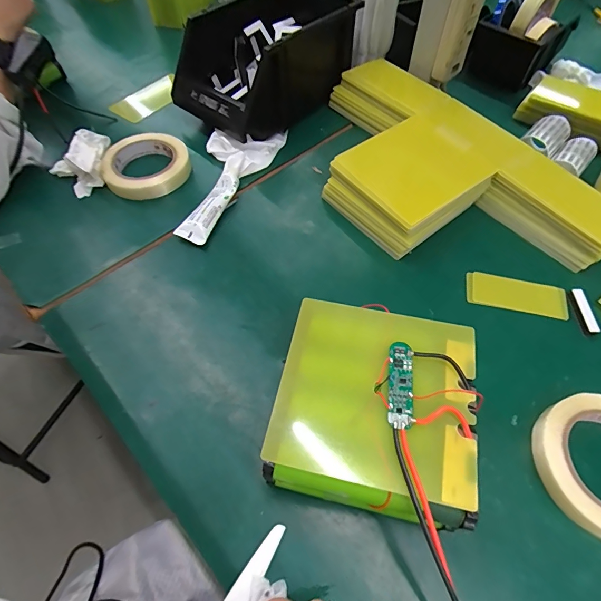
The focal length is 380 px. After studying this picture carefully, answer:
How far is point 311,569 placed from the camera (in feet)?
0.923

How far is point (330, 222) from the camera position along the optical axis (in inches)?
18.73

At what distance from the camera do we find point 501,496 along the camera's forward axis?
0.309m

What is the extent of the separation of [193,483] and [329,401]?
0.457 ft

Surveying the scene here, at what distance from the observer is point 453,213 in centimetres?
46.4

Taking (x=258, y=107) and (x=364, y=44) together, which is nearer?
(x=258, y=107)

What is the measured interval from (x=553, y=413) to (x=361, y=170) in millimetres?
328

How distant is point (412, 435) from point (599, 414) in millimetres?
195

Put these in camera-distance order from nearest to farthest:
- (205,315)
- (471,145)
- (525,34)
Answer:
(205,315) < (471,145) < (525,34)

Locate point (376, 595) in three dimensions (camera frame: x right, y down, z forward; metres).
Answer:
(0.055, 0.214, 0.274)

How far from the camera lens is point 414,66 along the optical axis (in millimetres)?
570

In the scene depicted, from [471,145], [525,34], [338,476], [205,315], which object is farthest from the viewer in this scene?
[525,34]

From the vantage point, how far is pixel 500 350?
0.378 metres

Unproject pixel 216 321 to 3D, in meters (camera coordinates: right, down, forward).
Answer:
(-0.087, 0.022, 0.395)

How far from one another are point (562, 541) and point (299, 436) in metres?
0.226

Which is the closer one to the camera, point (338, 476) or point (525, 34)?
point (338, 476)

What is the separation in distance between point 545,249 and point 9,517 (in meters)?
1.178

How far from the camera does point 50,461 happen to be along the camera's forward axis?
957mm

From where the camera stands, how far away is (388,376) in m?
0.285

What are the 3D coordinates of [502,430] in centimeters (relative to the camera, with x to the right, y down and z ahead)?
(18.0, 11.6, 33.7)

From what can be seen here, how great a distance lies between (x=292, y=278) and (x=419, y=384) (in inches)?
7.58

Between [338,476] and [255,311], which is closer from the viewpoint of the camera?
[338,476]

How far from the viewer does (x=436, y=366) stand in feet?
0.948
